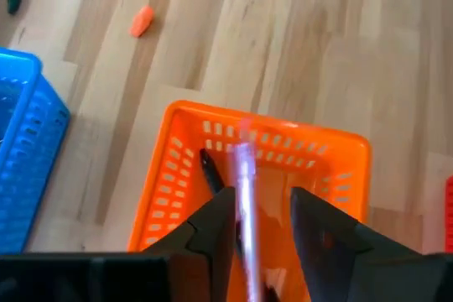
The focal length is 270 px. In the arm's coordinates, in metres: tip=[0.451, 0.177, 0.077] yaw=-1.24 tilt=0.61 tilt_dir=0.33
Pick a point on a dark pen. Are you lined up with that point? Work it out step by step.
Dark pen: at (210, 170)
Where the gripper would land, going straight down: (257, 211)
Offset right in the image ≈ -0.032 m
Offset up in the image ≈ 0.026 m
Image right, in the arm's axes = (cos(yaw), sin(yaw)) = (cos(-1.24), sin(-1.24)) = (0.325, -0.946)
Image up, in the arm's axes = (-sin(yaw), cos(yaw)) = (0.946, 0.325)
Move = offset right · image right + offset up · image up = -0.032 · (0.325, -0.946) + 0.026 · (0.946, 0.325) = (0.014, 0.039) m
Goal = tip + move = (0.451, 0.177) + (0.014, 0.039) = (0.465, 0.216) m
Distance to move = √(0.014² + 0.039²) = 0.041 m
Lined up (within 0.02 m)? 0.041 ≥ 0.02, so no
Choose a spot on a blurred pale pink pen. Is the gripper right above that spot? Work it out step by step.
Blurred pale pink pen: at (245, 189)
Where the gripper would land, going straight down: (257, 211)
Offset right in the image ≈ -0.008 m
Offset up in the image ≈ 0.012 m
Image right, in the arm's axes = (cos(yaw), sin(yaw)) = (cos(-1.24), sin(-1.24)) = (0.325, -0.946)
Image up, in the arm's axes = (-sin(yaw), cos(yaw)) = (0.946, 0.325)
Move = offset right · image right + offset up · image up = -0.008 · (0.325, -0.946) + 0.012 · (0.946, 0.325) = (0.009, 0.011) m
Goal = tip + move = (0.451, 0.177) + (0.009, 0.011) = (0.460, 0.188) m
Distance to move = √(0.009² + 0.011²) = 0.014 m
Lined up (within 0.02 m)? 0.014 < 0.02, so yes
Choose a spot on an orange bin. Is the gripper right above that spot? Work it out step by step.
Orange bin: at (182, 151)
Where the gripper would land, going straight down: (257, 211)
Offset right in the image ≈ -0.046 m
Offset up in the image ≈ 0.034 m
Image right, in the arm's axes = (cos(yaw), sin(yaw)) = (cos(-1.24), sin(-1.24)) = (0.325, -0.946)
Image up, in the arm's axes = (-sin(yaw), cos(yaw)) = (0.946, 0.325)
Move = offset right · image right + offset up · image up = -0.046 · (0.325, -0.946) + 0.034 · (0.946, 0.325) = (0.017, 0.055) m
Goal = tip + move = (0.451, 0.177) + (0.017, 0.055) = (0.468, 0.232) m
Distance to move = √(0.017² + 0.055²) = 0.058 m
Lined up (within 0.02 m)? 0.058 ≥ 0.02, so no
